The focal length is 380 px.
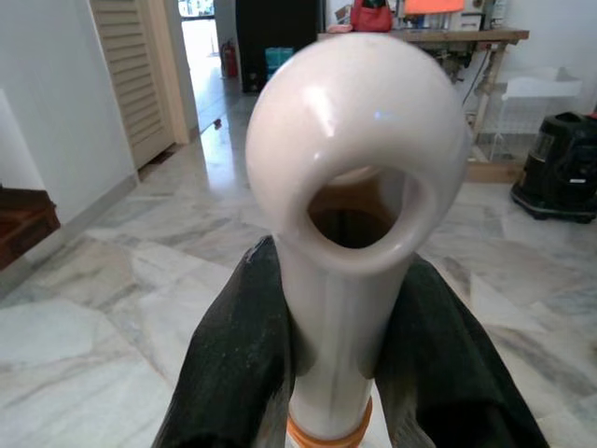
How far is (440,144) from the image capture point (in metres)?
0.07

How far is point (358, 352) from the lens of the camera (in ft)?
0.24

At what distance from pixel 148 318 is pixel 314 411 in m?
1.13

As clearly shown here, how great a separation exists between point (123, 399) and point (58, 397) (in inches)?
6.29

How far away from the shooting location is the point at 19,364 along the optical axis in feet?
3.20

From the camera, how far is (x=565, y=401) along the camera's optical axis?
2.800ft

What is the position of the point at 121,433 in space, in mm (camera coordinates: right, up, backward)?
(-390, -461, -823)

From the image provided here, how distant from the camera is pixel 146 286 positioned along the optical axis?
122.4 cm

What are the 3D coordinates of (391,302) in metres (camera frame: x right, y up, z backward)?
(0.016, -0.015, -0.068)

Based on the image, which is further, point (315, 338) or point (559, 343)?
point (559, 343)

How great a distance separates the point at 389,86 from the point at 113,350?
112.7 centimetres

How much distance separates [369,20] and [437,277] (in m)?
1.87

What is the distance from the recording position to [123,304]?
1.15 metres

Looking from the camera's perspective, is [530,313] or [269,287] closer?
[269,287]

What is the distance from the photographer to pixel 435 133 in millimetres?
74

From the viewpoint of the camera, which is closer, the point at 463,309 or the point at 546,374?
the point at 463,309

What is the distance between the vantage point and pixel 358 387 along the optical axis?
0.281ft
